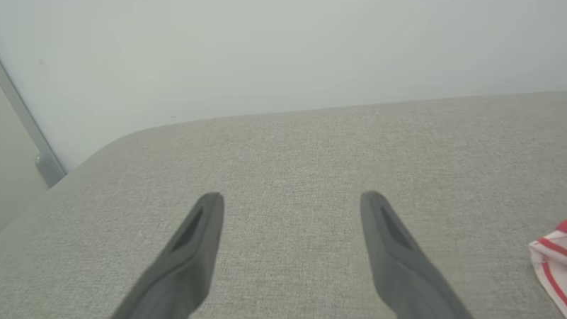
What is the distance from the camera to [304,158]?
0.354 metres

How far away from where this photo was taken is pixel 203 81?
0.706 meters

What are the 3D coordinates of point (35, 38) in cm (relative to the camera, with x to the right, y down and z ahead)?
(-49.6, -24.3, 72.7)

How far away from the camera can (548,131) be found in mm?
313

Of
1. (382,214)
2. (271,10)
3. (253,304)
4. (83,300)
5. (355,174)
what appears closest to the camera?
(382,214)

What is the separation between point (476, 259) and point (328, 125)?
249 millimetres

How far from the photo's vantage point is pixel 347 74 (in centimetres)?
63.7

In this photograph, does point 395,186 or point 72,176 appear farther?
point 72,176

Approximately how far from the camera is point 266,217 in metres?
0.282

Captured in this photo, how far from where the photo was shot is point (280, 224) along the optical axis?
273 mm

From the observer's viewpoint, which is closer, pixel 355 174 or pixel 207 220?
pixel 207 220

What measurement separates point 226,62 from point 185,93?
120 millimetres

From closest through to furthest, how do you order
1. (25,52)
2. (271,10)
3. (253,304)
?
1. (253,304)
2. (271,10)
3. (25,52)

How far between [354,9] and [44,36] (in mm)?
610

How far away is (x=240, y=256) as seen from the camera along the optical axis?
253 mm

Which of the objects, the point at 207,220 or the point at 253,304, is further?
the point at 253,304

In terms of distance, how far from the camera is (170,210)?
320mm

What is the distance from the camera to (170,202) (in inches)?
13.10

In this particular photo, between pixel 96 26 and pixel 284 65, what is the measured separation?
367 mm

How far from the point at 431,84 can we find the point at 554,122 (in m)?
0.307

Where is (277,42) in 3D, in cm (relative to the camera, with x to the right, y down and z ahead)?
(-0.9, -21.0, 63.3)

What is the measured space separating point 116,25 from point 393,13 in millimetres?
506

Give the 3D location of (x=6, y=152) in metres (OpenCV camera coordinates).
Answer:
(-0.602, -0.015, 0.780)
